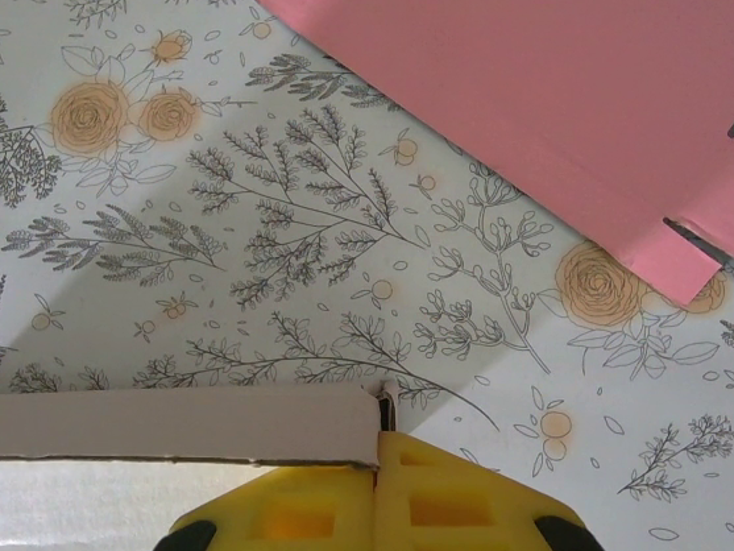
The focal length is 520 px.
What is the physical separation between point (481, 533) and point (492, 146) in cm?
19.7

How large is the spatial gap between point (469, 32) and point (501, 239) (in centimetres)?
9.7

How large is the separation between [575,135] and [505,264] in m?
0.065

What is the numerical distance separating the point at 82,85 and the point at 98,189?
0.059m

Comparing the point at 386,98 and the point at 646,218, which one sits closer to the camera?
the point at 646,218

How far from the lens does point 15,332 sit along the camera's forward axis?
23.9 cm

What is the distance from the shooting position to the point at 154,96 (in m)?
0.258

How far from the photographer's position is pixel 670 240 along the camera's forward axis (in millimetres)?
217

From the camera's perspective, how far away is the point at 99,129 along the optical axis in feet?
0.841

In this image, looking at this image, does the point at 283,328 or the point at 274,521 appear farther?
the point at 283,328

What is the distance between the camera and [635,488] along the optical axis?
0.699 ft

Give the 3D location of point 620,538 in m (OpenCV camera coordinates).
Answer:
(0.104, 0.108, 0.210)

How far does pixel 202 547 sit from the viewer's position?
59 millimetres

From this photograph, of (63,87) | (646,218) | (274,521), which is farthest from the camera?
(63,87)

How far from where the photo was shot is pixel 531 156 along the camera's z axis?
228mm

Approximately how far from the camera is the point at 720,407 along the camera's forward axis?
217 millimetres

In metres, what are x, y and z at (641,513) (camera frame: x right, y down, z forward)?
(0.113, 0.098, 0.211)

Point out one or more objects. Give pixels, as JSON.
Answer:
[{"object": "box", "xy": [153, 423]}]
